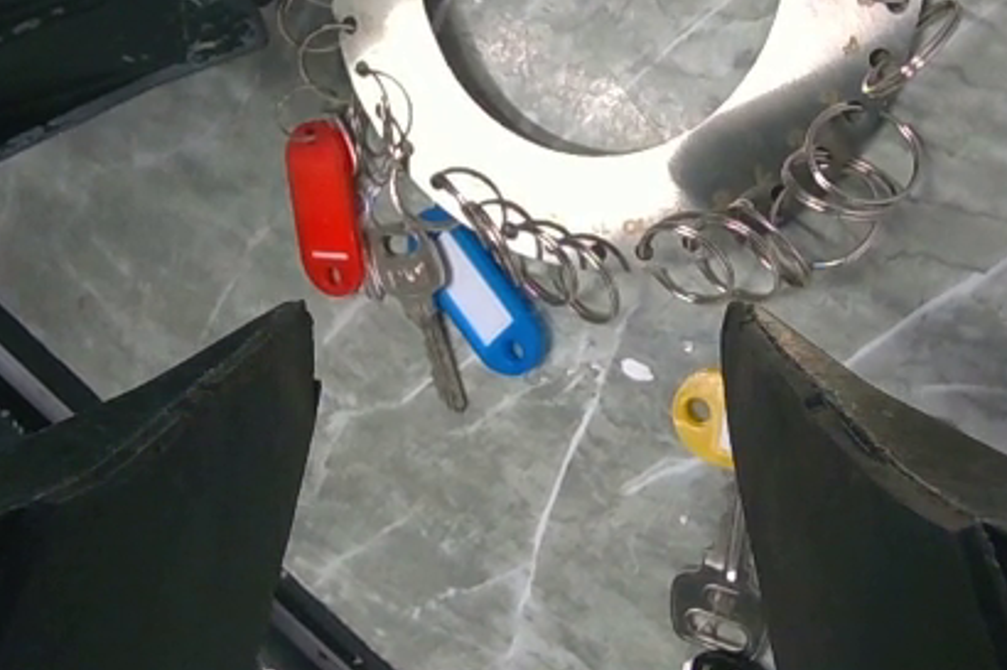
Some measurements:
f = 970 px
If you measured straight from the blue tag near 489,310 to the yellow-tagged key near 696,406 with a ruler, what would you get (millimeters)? 56 millimeters.
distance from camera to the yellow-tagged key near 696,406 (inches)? 8.8 inches.
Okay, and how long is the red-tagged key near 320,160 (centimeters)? 4.8 centimeters.
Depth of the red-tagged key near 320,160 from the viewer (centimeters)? 25.5 centimeters.
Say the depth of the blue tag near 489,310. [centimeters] 24.2 centimeters.
